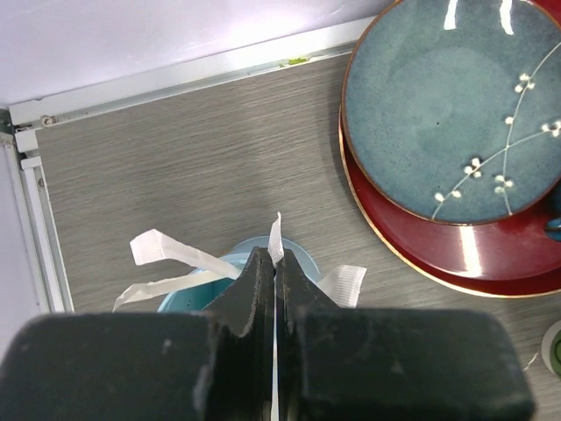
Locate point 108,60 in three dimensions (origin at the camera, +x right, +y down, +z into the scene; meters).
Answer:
(-0.164, -0.144, 0.323)

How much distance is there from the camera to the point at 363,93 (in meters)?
0.302

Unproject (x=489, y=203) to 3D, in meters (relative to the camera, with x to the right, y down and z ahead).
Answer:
(0.183, -0.007, 0.301)

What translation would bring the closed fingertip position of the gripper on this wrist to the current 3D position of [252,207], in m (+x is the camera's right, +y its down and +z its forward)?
(-0.024, -0.023, 0.184)

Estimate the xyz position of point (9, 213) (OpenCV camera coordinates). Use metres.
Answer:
(-0.296, 0.001, 0.370)

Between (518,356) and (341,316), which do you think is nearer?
(341,316)

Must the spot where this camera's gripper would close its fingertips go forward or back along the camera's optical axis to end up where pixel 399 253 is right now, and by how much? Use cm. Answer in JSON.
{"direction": "forward", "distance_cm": 15.6}

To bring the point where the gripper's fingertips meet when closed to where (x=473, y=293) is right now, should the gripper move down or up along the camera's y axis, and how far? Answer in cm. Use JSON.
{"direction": "down", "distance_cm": 5.3}

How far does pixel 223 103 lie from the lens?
334 mm

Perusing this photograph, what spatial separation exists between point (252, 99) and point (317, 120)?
0.067m

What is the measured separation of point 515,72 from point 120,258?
0.410 m

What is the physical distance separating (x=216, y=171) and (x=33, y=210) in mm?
211

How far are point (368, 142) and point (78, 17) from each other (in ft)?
0.821

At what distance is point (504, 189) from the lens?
303mm

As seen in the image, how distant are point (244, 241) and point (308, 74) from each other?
172 millimetres

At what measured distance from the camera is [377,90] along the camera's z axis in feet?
1.004

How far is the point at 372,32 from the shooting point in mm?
294

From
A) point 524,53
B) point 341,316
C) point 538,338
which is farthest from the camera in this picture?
point 538,338

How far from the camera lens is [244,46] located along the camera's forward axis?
0.346 metres

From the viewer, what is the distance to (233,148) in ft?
1.097

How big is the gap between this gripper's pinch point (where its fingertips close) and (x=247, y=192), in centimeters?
19.1

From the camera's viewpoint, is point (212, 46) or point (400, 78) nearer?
point (400, 78)

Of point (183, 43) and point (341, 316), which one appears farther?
point (183, 43)

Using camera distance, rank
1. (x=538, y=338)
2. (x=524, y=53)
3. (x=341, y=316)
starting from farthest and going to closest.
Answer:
(x=538, y=338) > (x=524, y=53) > (x=341, y=316)

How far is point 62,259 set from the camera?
1.117 feet

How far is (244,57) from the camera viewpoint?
34.2 centimetres

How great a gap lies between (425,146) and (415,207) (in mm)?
58
